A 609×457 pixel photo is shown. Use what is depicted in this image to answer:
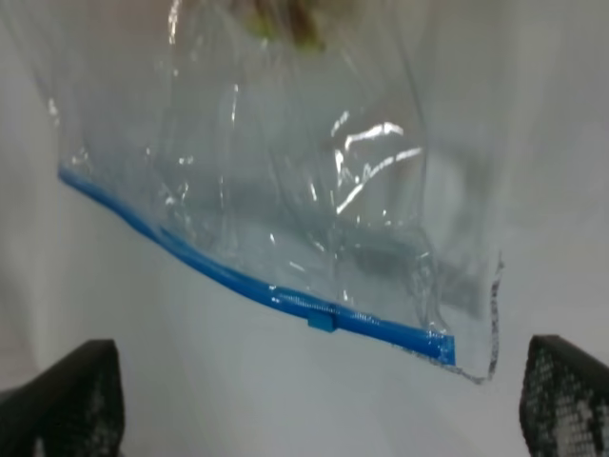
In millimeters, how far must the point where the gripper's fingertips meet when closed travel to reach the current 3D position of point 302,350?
143

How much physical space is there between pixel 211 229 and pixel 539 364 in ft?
0.683

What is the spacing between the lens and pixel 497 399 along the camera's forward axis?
0.611 feet

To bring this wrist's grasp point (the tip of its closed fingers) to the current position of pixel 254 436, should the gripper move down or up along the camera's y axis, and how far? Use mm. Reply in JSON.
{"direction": "down", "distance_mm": 77}

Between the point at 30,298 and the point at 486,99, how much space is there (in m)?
0.531

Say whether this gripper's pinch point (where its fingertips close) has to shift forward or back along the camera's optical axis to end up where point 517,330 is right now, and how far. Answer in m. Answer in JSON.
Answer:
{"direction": "forward", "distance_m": 0.058}

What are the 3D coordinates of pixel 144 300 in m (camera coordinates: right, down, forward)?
(-0.107, 0.047, 0.382)

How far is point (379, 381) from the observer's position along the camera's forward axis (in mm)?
226

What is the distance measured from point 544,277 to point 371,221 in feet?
0.223

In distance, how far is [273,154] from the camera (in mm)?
257

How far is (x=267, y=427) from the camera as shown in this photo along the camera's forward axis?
290mm

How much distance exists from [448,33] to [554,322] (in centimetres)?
9.4

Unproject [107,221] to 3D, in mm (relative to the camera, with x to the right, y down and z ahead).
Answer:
(-141, -6, 411)

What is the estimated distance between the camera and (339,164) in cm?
22.7

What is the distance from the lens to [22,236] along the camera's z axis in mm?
575

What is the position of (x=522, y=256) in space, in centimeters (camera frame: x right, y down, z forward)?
(6.4, 0.8, 17.4)

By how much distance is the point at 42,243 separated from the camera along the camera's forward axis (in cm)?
52.8

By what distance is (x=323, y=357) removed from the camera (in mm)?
250

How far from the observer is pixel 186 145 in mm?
313

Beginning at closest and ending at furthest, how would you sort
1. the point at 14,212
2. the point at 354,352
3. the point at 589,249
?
the point at 589,249
the point at 354,352
the point at 14,212

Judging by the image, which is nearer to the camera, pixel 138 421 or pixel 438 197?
pixel 438 197

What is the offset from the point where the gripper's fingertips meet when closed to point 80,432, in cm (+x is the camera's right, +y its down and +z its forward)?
(-4.4, 0.8, -1.2)

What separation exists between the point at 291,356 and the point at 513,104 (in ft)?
0.497

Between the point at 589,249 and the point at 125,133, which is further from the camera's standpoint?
the point at 125,133

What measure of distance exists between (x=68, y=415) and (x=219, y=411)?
23.3 cm

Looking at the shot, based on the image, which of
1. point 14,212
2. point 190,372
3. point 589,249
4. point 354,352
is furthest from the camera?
point 14,212

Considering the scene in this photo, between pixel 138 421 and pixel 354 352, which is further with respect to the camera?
pixel 138 421
